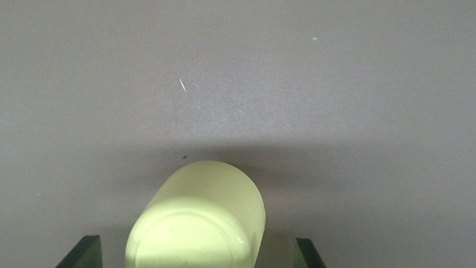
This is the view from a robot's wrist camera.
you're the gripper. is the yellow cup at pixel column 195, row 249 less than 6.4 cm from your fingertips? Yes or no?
Yes
